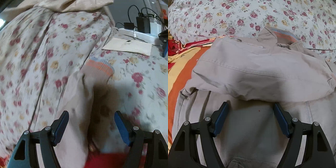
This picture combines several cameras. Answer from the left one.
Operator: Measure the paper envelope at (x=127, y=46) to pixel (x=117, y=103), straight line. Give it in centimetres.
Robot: 18.6 centimetres.
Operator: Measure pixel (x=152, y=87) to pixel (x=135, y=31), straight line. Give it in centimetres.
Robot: 26.2 centimetres.
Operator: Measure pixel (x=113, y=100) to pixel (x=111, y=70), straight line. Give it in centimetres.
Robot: 7.2 centimetres.
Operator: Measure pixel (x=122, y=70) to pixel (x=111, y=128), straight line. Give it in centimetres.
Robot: 12.2 centimetres.
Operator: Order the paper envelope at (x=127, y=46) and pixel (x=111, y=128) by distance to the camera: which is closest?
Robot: Pixel (x=111, y=128).
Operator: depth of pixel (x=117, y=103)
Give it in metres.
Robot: 0.127 metres.
